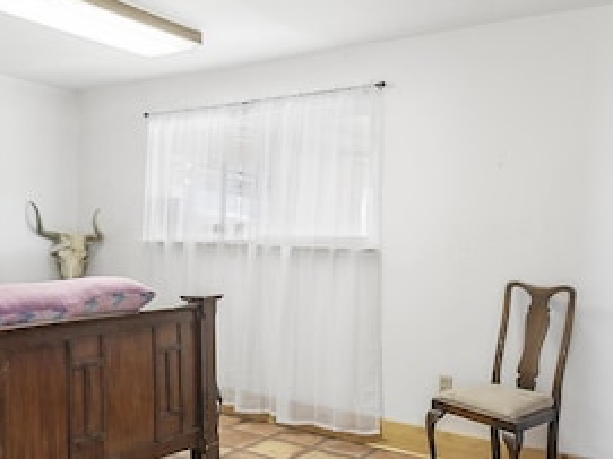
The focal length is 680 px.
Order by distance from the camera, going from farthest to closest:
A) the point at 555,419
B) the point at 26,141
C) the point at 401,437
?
the point at 26,141 → the point at 401,437 → the point at 555,419

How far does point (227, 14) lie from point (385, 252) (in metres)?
1.63

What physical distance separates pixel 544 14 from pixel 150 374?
2664 mm

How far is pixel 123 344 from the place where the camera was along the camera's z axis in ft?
9.78

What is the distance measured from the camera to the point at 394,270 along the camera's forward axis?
13.2 ft

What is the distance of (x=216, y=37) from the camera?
3.85 metres

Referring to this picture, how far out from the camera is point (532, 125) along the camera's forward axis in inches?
144

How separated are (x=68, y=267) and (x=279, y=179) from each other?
1829 mm

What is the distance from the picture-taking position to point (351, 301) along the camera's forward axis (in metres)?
4.13

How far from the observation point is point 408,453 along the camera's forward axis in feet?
13.1

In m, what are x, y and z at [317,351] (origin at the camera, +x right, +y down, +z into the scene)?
(0.05, 0.75, 4.23)

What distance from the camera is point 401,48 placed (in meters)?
4.01

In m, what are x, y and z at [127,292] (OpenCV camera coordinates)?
(-0.83, 0.29, 3.03)

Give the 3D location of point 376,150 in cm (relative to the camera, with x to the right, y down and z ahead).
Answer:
(39, -47, 406)

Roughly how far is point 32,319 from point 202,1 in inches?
67.1

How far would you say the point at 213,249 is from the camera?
467 centimetres

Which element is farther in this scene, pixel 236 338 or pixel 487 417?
pixel 236 338

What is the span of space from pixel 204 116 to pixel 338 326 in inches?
67.2

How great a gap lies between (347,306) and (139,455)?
1596 mm

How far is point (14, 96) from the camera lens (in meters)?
4.82

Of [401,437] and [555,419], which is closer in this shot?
[555,419]

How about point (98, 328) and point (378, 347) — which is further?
point (378, 347)

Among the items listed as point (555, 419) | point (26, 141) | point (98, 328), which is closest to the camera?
point (98, 328)
